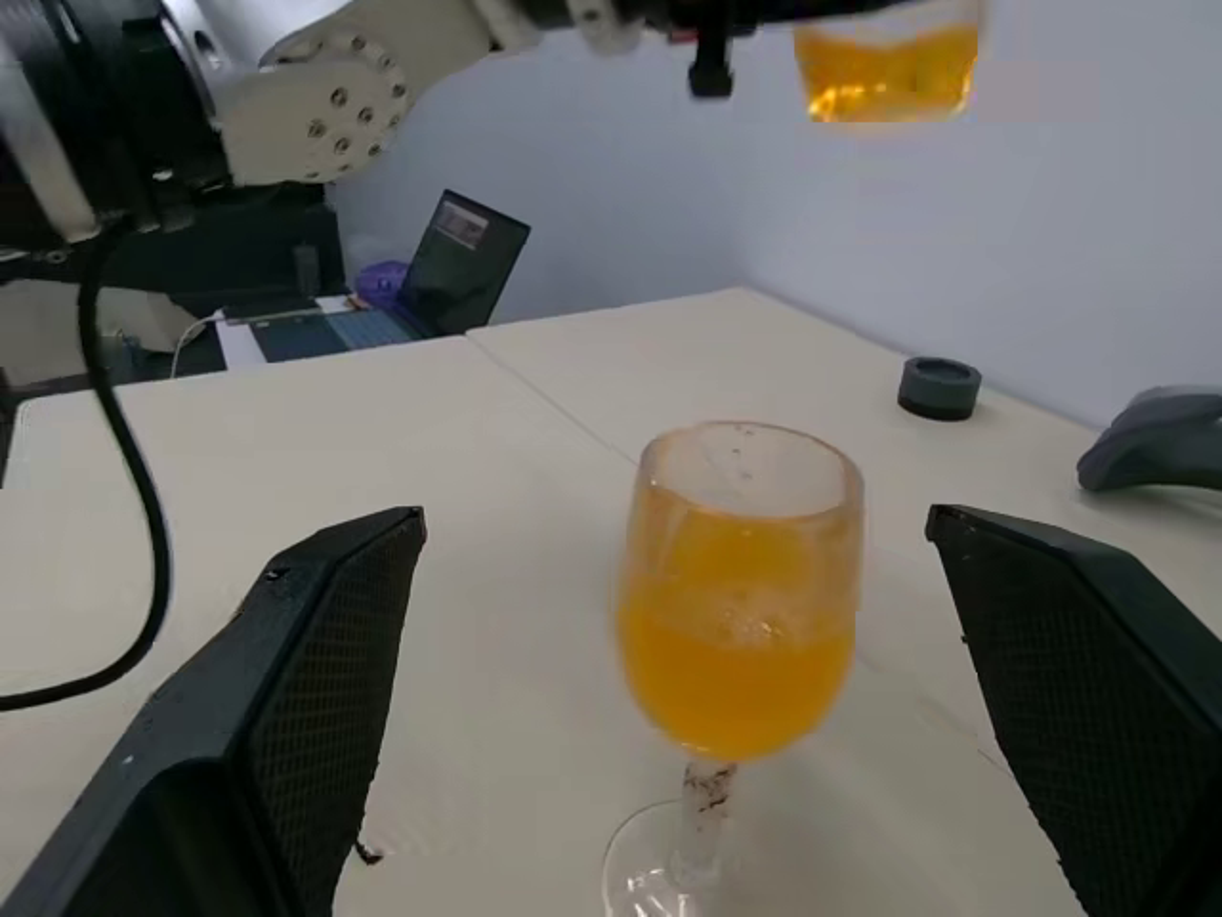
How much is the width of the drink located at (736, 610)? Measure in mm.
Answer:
The drink located at (736, 610) measures 65 mm across.
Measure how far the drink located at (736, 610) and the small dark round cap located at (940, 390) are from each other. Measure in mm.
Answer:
The drink located at (736, 610) and the small dark round cap located at (940, 390) sit about 514 mm from each other.
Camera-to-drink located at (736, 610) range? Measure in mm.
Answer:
In this image, the depth of the drink located at (736, 610) is roughly 189 mm.
